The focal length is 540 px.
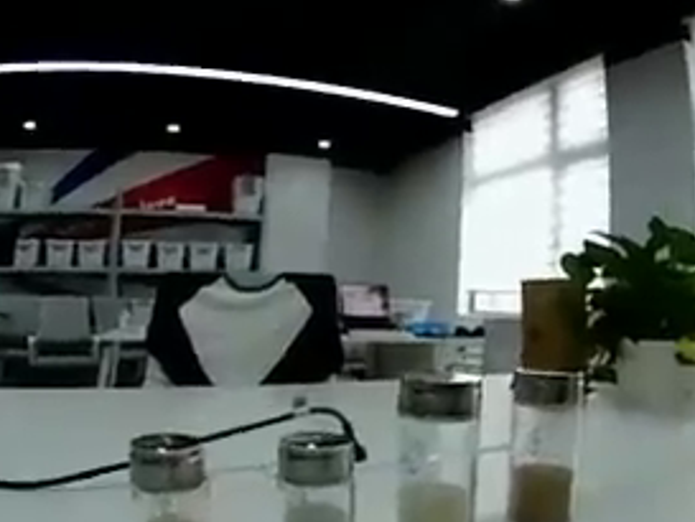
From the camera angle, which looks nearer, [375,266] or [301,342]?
[301,342]

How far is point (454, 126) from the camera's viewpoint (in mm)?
4730

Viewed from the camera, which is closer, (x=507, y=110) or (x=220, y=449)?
(x=220, y=449)

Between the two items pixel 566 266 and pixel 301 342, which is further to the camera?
pixel 301 342

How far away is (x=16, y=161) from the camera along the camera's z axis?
4.679 meters

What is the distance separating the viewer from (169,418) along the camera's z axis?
28.64 inches

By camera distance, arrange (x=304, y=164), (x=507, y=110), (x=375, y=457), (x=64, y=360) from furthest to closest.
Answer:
1. (x=304, y=164)
2. (x=507, y=110)
3. (x=64, y=360)
4. (x=375, y=457)

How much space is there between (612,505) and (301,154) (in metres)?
5.415

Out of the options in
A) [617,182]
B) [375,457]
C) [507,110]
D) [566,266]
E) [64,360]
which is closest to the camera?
[375,457]

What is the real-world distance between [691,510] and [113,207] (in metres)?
5.245

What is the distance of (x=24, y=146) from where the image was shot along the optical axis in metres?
4.711

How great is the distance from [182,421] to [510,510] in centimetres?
52.1

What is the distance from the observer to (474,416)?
0.317 m

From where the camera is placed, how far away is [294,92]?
190.31 inches

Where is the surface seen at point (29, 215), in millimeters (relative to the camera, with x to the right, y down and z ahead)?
(-3076, -553, 4509)

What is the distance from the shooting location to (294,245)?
209.24 inches

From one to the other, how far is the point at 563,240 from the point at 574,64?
123.7cm

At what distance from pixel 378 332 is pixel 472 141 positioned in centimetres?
209.0

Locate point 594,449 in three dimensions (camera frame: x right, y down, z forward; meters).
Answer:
(0.305, 0.229, 0.582)

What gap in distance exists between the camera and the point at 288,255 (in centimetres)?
527.6

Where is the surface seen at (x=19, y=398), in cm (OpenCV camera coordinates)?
(-60.5, 21.7, 81.6)

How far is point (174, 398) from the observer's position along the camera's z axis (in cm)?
90.2

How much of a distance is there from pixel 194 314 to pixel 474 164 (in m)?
3.630
